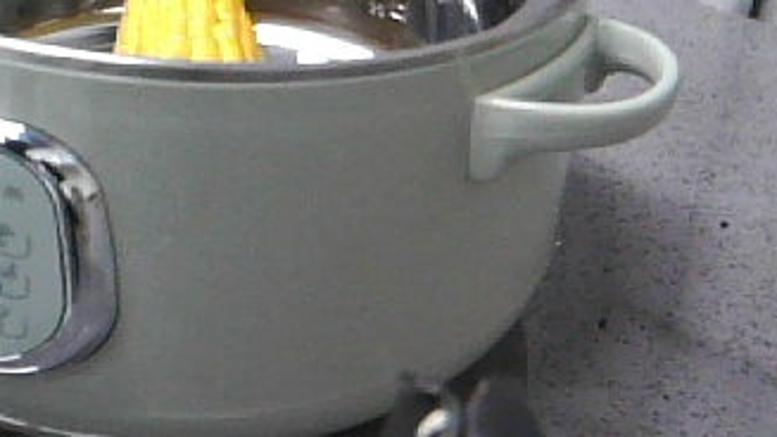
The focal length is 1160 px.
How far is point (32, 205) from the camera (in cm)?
26.6
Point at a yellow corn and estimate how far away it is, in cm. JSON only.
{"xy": [188, 5], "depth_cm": 39.3}
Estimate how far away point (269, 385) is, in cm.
30.4
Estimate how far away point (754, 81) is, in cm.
61.3
